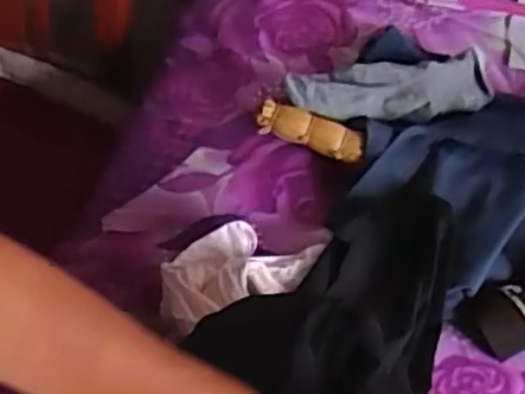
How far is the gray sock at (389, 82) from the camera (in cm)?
73.9
